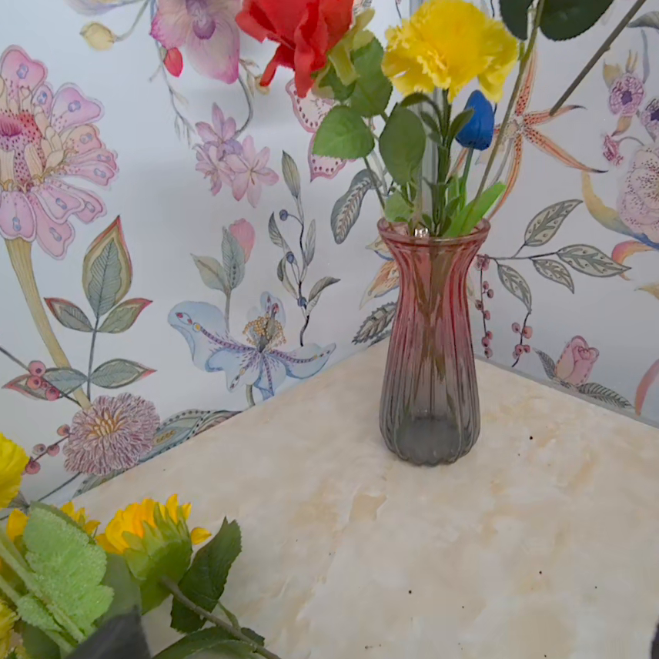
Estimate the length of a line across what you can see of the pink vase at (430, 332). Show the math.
True size: about 20.4 cm
Opposite edges: (426, 464), (433, 238)
Size in pixels = sqrt((433 - 426)^2 + (464 - 238)^2) = 226 px
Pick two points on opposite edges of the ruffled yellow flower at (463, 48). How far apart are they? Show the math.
True size: about 7.6 cm
Opposite edges: (386, 39), (518, 55)
Size in pixels = sqrt((518 - 386)^2 + (55 - 39)^2) = 133 px
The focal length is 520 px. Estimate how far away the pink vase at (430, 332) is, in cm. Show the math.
Distance from the camera = focal length * true size / size in pixels = 520 * 20.4 / 226 = 46.9 cm
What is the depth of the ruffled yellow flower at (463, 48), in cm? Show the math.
Distance from the camera = focal length * true size / size in pixels = 520 * 7.6 / 133 = 29.7 cm
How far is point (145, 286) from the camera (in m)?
0.503
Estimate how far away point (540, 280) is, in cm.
69.3
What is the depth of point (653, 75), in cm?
53.4
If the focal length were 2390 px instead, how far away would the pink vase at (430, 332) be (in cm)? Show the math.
Distance from the camera = focal length * true size / size in pixels = 2390 * 20.4 / 226 = 215.7 cm
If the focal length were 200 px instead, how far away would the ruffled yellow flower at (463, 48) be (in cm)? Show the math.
Distance from the camera = focal length * true size / size in pixels = 200 * 7.6 / 133 = 11.4 cm
